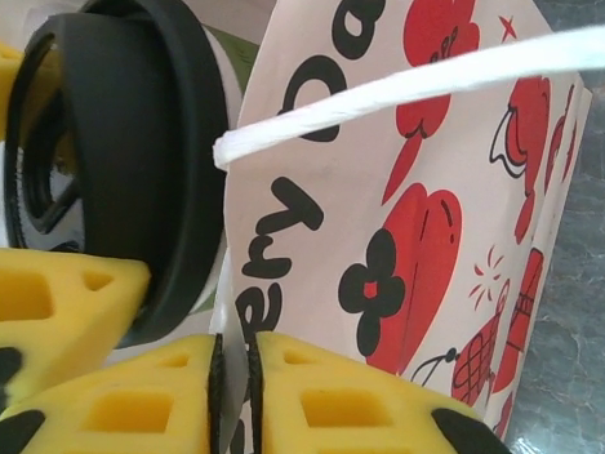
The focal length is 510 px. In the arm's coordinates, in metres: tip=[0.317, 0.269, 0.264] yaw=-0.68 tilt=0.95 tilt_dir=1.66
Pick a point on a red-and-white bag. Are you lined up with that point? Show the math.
Red-and-white bag: at (399, 248)
Spot straight below the gripper: (238, 355)
Error right in the image ≈ -0.001 m
Error up in the image ≈ 0.020 m
Image right, in the arm's axes = (cos(yaw), sin(yaw)) = (cos(-0.68), sin(-0.68)) = (0.778, -0.629)
Image up, in the arm's axes = (-sin(yaw), cos(yaw)) = (0.629, 0.778)
Move = error right · image right + error up · image up = -0.001 · (0.778, -0.629) + 0.020 · (0.629, 0.778) = (0.012, 0.016) m
Goal = tip + move = (0.317, 0.269) + (0.012, 0.016) = (0.329, 0.285) m
Distance to move = √(0.012² + 0.016²) = 0.02000 m
Lined up (within 0.02 m)? 0.02000 ≥ 0.02, so no
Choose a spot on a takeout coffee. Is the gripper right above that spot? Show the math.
Takeout coffee: at (128, 145)
Spot straight below the gripper: (238, 355)
Error right in the image ≈ -0.011 m
Error up in the image ≈ 0.039 m
Image right, in the arm's axes = (cos(yaw), sin(yaw)) = (cos(-0.68), sin(-0.68)) = (0.778, -0.629)
Image up, in the arm's axes = (-sin(yaw), cos(yaw)) = (0.629, 0.778)
Move = error right · image right + error up · image up = -0.011 · (0.778, -0.629) + 0.039 · (0.629, 0.778) = (0.016, 0.037) m
Goal = tip + move = (0.317, 0.269) + (0.016, 0.037) = (0.333, 0.306) m
Distance to move = √(0.016² + 0.037²) = 0.040 m
Lined up (within 0.02 m)? 0.040 ≥ 0.02, so no
